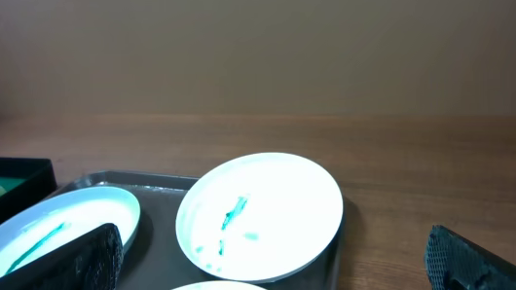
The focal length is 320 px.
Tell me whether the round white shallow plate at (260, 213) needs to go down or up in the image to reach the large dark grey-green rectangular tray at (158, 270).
down
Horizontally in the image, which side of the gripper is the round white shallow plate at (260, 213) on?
left
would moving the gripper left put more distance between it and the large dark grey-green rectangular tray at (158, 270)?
nope
